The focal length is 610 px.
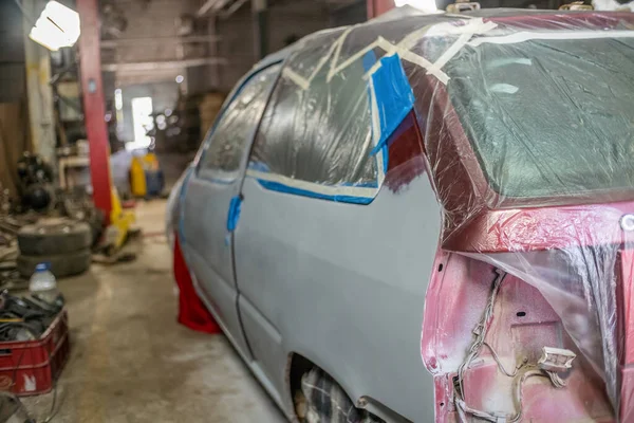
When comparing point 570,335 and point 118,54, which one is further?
point 118,54

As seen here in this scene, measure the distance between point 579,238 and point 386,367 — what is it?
56 cm

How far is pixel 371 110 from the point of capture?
184 cm

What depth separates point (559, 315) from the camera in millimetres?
1437

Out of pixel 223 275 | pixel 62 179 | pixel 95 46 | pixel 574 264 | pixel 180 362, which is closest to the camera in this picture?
pixel 574 264

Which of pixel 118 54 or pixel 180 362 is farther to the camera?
pixel 118 54

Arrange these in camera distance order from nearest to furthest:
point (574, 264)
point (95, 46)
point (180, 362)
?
point (574, 264), point (180, 362), point (95, 46)

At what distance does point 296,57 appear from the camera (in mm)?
2668

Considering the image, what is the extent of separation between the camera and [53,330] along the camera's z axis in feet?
11.6

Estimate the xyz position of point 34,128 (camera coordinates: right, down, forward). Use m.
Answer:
(-4.11, -1.21, 8.80)

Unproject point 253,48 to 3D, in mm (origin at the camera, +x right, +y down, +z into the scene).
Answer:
(-1854, -4734, 17547)

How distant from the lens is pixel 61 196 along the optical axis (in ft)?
28.2

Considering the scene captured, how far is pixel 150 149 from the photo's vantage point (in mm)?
17969

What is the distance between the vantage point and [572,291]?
141cm

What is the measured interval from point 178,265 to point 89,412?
4.83 feet

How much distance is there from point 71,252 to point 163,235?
241 cm

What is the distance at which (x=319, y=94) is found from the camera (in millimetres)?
2254

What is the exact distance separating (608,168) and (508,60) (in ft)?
1.49

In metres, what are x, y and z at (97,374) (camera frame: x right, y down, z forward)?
(-1.31, 0.97, 3.61)

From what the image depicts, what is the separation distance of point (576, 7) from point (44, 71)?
314 inches

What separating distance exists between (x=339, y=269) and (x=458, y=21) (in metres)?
0.84

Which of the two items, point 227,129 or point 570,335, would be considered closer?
point 570,335

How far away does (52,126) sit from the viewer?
28.7 ft
